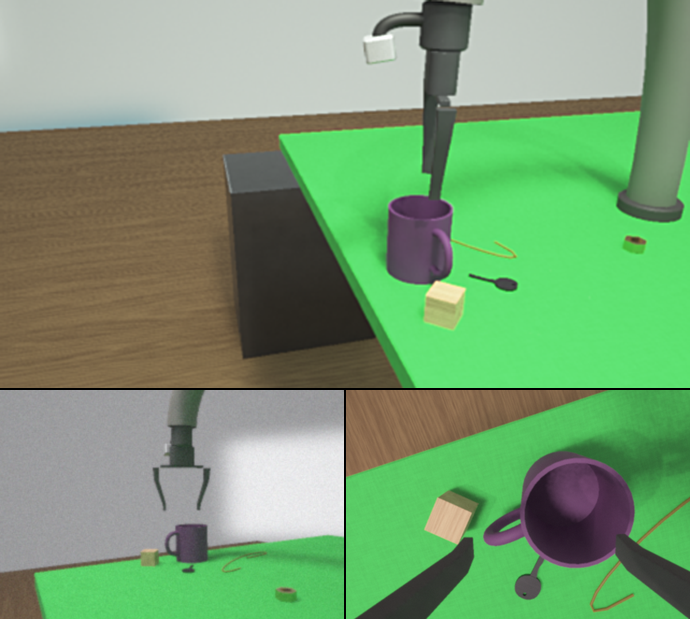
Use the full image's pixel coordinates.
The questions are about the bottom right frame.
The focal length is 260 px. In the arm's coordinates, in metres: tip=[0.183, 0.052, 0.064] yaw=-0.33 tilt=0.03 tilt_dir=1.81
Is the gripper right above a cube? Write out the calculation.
Cube: pixel (451, 517)
Going straight down, the gripper lands at: (536, 497)
Error right in the image ≈ -0.075 m
Error up in the image ≈ -0.009 m
Image right, in the arm's axes = (cos(yaw), sin(yaw)) = (cos(-0.33), sin(-0.33)) = (0.946, -0.324)
Image up, in the arm's axes = (-sin(yaw), cos(yaw)) = (0.324, 0.946)
Move = error right × image right + error up × image up = -0.075 × (0.946, -0.324) + (-0.009) × (0.324, 0.946) = (-0.074, 0.016) m
New position = tip + move = (0.183, 0.052) + (-0.074, 0.016) = (0.109, 0.068) m
Distance to move = √((-0.074)² + 0.016²) = 0.076 m
Lined up (within 0.02 m)? 0.076 ≥ 0.02, so no
